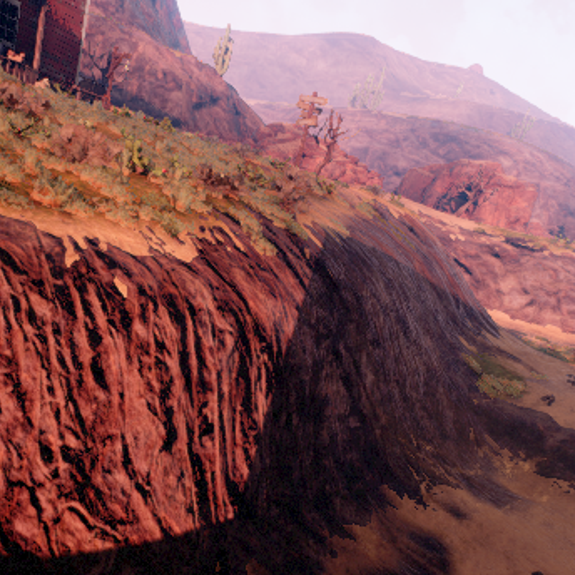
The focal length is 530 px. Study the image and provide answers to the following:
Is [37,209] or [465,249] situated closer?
[37,209]

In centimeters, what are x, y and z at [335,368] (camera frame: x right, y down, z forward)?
(94, 177, 1151)

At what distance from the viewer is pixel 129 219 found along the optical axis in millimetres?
8942

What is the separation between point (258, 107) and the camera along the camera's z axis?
274 feet

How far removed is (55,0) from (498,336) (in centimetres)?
2316

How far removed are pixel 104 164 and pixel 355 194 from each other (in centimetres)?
1397

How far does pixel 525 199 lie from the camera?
49071mm

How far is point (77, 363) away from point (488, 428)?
14006 mm

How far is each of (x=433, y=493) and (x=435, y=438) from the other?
228 centimetres

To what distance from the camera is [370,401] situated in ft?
41.3

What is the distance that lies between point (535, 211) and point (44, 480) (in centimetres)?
6980

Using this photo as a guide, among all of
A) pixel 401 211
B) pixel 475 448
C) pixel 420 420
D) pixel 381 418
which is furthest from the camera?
pixel 401 211

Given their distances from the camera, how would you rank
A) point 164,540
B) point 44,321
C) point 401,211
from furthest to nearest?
1. point 401,211
2. point 164,540
3. point 44,321

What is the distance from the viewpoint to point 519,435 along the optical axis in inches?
669

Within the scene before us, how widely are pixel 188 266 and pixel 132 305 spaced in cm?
160

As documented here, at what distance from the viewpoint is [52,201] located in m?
8.06

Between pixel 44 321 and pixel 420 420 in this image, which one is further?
pixel 420 420

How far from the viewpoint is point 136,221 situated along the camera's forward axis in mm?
9003

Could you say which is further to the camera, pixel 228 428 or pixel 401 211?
pixel 401 211

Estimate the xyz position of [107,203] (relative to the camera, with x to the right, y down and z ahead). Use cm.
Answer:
(-316, -145, 918)

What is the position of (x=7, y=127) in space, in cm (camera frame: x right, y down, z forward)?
(-529, -298, 979)

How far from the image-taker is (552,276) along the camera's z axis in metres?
37.4

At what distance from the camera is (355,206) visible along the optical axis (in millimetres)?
21002
